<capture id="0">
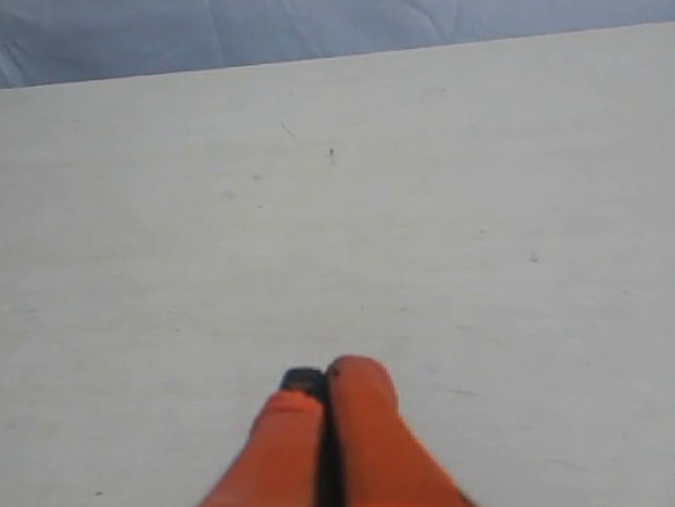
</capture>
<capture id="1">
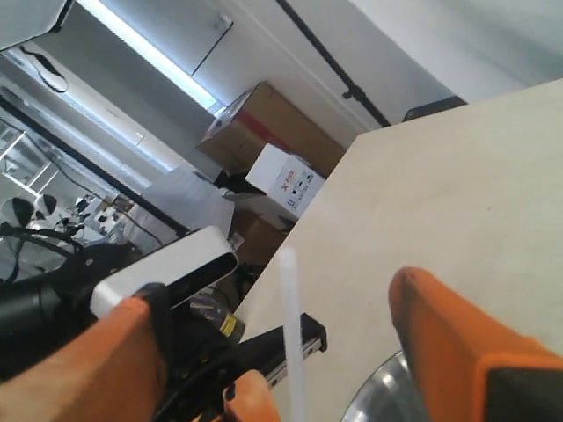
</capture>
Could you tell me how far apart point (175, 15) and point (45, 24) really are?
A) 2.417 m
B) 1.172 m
B) 1.172 m

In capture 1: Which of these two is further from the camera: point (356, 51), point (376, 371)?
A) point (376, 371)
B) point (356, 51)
B) point (356, 51)

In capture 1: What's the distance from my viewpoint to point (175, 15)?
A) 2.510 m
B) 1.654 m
A) 2.510 m

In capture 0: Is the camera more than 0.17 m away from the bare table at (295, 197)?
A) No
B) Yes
B) Yes

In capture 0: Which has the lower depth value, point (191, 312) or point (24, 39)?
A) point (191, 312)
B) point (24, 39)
A) point (191, 312)

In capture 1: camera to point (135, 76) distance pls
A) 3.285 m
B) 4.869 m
A) 3.285 m

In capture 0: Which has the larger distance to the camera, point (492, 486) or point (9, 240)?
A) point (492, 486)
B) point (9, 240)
B) point (9, 240)

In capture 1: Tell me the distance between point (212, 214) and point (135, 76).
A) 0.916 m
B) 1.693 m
B) 1.693 m

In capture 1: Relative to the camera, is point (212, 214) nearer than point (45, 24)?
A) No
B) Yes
A) No

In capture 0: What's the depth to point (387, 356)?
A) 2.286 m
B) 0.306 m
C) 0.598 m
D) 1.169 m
B) 0.306 m

